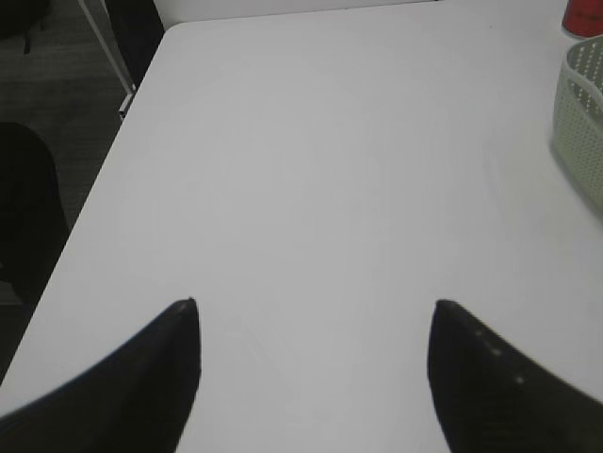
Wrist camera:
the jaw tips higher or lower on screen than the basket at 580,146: lower
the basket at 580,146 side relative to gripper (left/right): right
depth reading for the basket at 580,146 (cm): 36.7
